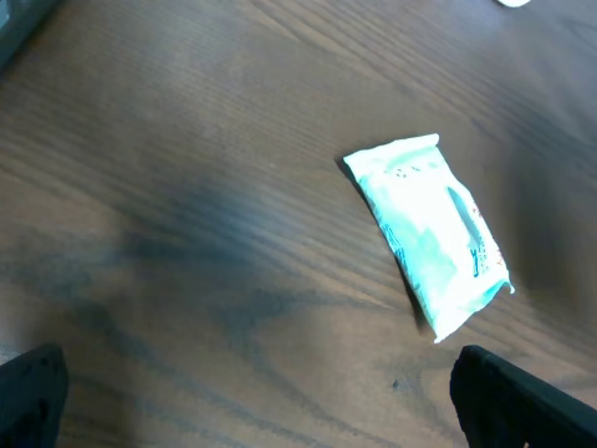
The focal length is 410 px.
[request] Before I pick it up, is the white wipes pack @ (429, 218) wider than 0.09 m?
[A] No [B] Yes
[reply] A
[request] Can you estimate how long the white wipes pack @ (429, 218) is?
[A] 0.28 m [B] 0.18 m [C] 0.12 m [D] 0.44 m
[reply] C
